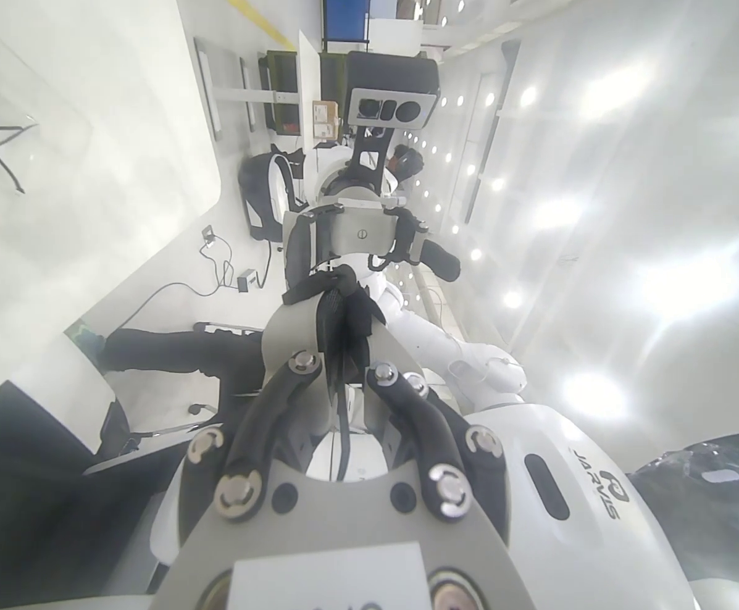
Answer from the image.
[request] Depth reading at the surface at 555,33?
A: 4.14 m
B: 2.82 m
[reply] A
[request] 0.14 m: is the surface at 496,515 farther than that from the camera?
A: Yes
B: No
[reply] B
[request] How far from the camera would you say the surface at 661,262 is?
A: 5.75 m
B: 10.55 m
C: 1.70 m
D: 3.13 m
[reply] D
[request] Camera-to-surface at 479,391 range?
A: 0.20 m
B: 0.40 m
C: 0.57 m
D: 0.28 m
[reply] C
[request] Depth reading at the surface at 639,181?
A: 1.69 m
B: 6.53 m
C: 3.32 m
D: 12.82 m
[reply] C
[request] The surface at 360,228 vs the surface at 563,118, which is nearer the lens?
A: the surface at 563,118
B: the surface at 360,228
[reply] B
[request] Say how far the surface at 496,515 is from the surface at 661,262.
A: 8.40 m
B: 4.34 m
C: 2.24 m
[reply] B
